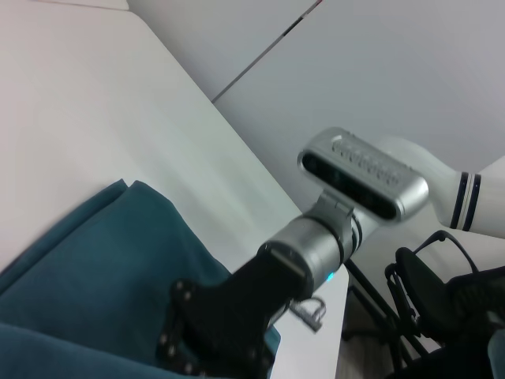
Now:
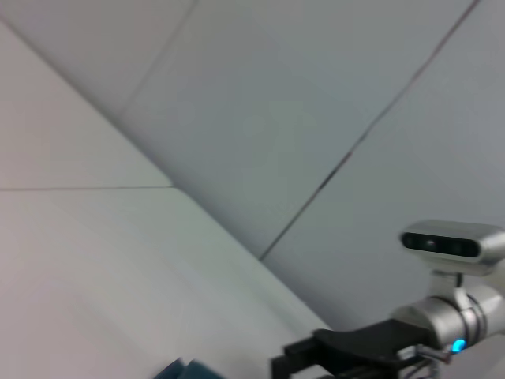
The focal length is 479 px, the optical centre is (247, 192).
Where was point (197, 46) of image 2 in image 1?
out of view
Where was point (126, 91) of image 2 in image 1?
out of view
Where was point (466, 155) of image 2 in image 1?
[430, 21]
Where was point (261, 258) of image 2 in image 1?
[215, 100]
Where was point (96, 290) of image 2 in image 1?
[48, 112]
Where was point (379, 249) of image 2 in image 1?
[328, 105]
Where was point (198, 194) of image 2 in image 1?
[156, 23]
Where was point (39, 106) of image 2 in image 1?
out of view
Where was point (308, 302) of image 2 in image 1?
[254, 147]
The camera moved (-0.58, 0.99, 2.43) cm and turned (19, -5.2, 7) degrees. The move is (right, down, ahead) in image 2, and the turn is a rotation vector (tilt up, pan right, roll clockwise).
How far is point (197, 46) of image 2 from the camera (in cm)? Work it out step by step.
Match in image 1: out of view, so can't triangulate
Estimated depth ≈ 84.7 cm
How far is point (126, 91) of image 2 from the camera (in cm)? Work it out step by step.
Match in image 1: out of view, so can't triangulate
Estimated depth ≈ 90.4 cm
